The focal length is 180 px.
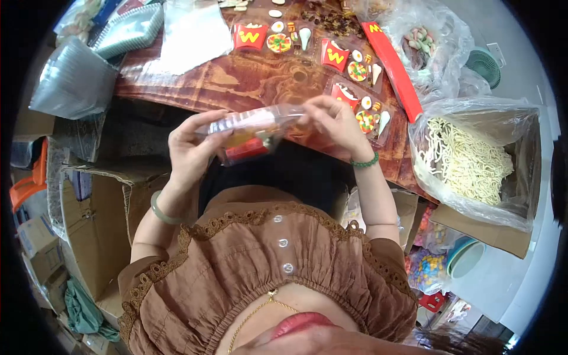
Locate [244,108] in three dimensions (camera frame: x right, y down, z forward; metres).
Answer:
(-0.095, -0.156, 0.357)

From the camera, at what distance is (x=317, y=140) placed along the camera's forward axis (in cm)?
39.9

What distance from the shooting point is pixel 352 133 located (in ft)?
0.909

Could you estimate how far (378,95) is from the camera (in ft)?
1.404

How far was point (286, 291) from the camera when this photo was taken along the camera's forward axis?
0.554ft

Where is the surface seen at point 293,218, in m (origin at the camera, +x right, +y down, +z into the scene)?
(0.006, 0.048, 0.231)

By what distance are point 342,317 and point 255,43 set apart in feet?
1.642

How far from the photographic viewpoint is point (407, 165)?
48.2 cm

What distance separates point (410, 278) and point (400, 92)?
1.448 metres

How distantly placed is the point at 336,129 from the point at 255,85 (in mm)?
208

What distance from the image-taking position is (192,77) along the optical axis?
0.316 meters

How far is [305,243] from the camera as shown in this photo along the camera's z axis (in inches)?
8.27

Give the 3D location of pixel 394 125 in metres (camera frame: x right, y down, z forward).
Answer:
(0.311, -0.164, 0.448)

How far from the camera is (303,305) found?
0.159 meters

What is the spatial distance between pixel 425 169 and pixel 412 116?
0.193 metres

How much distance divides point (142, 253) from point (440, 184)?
2.547 feet

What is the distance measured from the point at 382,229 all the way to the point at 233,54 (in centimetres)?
50.3

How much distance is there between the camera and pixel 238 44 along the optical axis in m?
0.306
